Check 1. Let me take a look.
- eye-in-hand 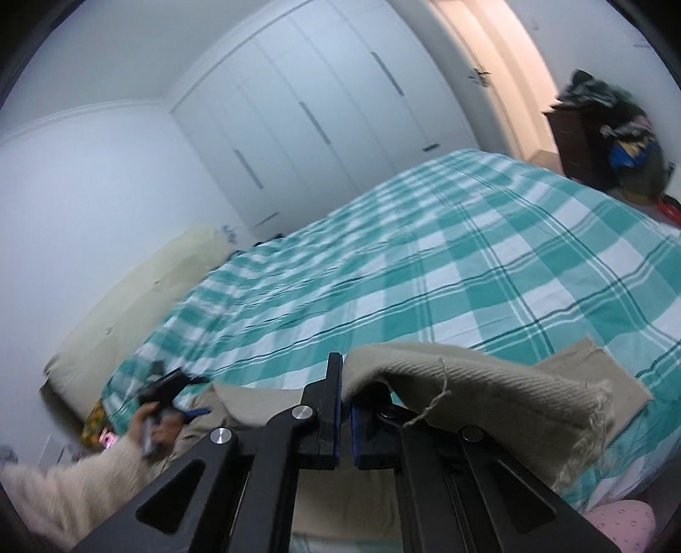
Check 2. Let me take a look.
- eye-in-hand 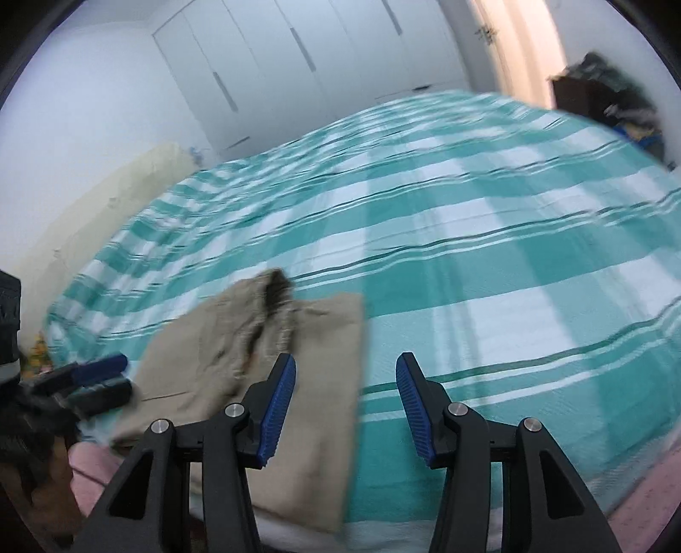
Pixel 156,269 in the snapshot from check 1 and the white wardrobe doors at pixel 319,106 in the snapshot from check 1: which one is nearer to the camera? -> pixel 156,269 in the snapshot from check 1
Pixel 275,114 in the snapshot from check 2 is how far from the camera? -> I'd estimate 1.86 meters.
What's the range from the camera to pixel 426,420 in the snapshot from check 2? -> Depth: 0.07 meters.
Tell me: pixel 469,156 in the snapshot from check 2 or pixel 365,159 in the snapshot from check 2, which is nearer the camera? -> The nearer one is pixel 469,156 in the snapshot from check 2.
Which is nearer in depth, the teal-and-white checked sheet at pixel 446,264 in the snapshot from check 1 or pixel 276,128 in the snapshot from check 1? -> Should be the teal-and-white checked sheet at pixel 446,264 in the snapshot from check 1.
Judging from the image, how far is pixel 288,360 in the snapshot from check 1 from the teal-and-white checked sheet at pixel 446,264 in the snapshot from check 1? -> approx 0.44 meters
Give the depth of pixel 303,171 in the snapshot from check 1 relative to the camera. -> It's roughly 2.23 meters from the lens.
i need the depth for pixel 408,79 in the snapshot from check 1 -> I'd say 1.62 meters.
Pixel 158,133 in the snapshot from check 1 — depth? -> Somewhere near 1.72 meters.
